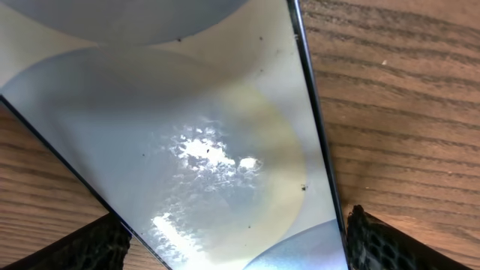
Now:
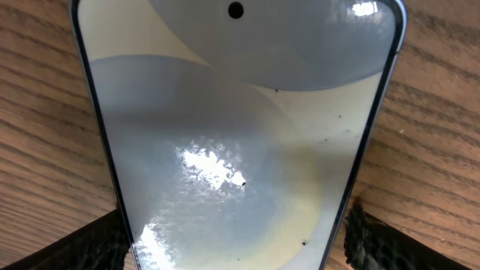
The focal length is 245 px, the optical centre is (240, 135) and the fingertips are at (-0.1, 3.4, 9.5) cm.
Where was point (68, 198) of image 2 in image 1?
[60, 202]
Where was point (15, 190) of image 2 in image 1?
[5, 204]
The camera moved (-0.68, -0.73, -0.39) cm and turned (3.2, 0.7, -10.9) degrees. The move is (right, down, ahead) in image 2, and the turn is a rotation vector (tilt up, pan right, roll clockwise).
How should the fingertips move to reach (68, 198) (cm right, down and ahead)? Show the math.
Same point in image 1: (60, 202)
Lens distortion: small
Corrected for the turn = (60, 202) rotated by (-3.2, -0.7, 10.9) degrees = (42, 181)
Parallax in x = 42 - 68 = -26 px
Pixels from centre = 42 - 240 = -198 px
Depth = (focal length · move right - pixels from centre · move ahead) / parallax = (245 · (-0.68) - (-198) · (-0.39)) / (-26) = (-166.6 - 77.22) / (-26) = -243.82 / (-26) = 9.4 cm
Right of the camera = (x - centre x) · depth / focal length = (68 - 240) · 9.4 / 245 = -6.6 cm
Down from the camera = (y - centre y) · depth / focal length = (198 - 135) · 9.4 / 245 = 2.4 cm
Offset = (right, down, depth) - fingertips = (-6.6, 2.4, 9.4) - (-0.1, 3.4, 9.5) = (-6.5, -1.0, -0.1) cm
Between the fingers? no
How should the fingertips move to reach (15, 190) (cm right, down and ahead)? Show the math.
Same point in image 1: (5, 204)
Lens distortion: small
Corrected for the turn = (5, 204) rotated by (-3.2, -0.7, 10.9) degrees = (-14, 172)
Parallax in x = -14 - 15 = -29 px
Pixels from centre = -14 - 240 = -254 px
Depth = (focal length · move right - pixels from centre · move ahead) / parallax = (245 · (-0.68) - (-254) · (-0.39)) / (-29) = (-166.6 - 99.06) / (-29) = -265.66 / (-29) = 9.2 cm
Right of the camera ≈ -8.6 cm
Down from the camera ≈ 2.1 cm
Offset = (right, down, depth) - fingertips = (-8.6, 2.1, 9.2) - (-0.1, 3.4, 9.5) = (-8.5, -1.3, -0.3) cm
Between the fingers? no
